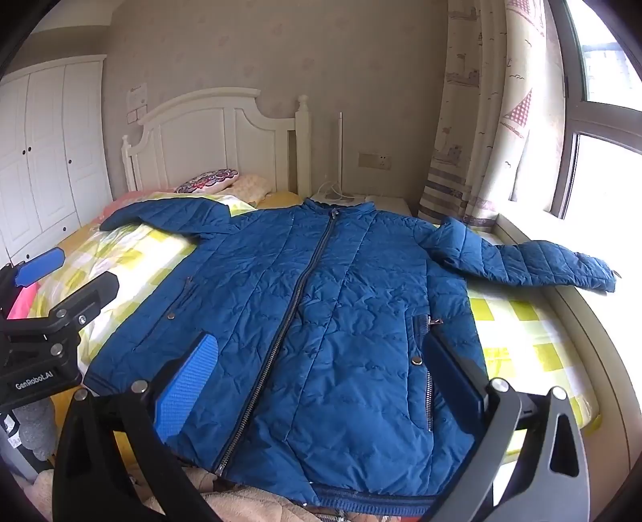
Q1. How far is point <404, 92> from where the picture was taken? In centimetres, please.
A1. Approximately 102.3cm.

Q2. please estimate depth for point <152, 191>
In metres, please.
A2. Somewhere near 1.451m.

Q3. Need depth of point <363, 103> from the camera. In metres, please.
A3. 1.100m from the camera.

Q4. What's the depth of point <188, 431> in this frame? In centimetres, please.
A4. 17.6cm, roughly.

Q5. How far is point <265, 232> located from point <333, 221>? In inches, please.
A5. Best guess: 6.3in.

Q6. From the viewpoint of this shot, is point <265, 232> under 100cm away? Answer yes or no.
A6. Yes.

